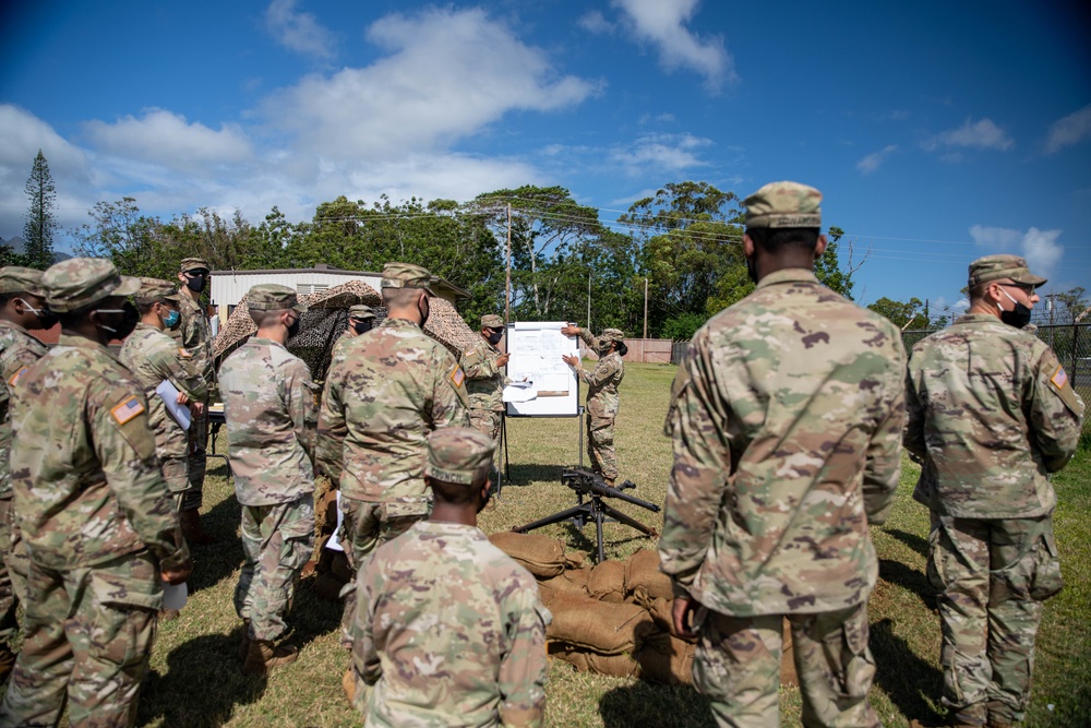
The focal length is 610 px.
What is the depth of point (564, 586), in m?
4.641
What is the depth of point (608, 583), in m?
4.520
